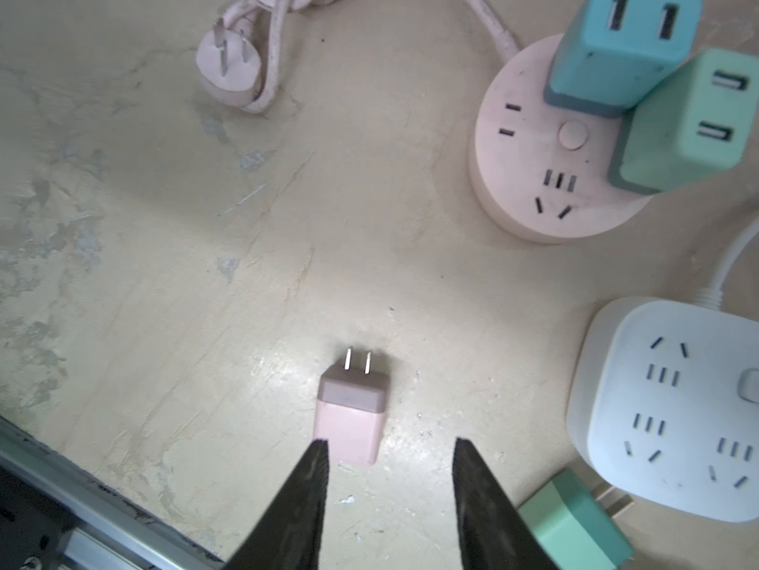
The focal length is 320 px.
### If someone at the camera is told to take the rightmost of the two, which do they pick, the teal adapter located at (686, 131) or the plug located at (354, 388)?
The teal adapter

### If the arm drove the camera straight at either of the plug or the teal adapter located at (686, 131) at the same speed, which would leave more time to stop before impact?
The plug

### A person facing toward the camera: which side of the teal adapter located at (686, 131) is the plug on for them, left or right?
Right

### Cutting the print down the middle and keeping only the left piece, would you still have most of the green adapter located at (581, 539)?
No

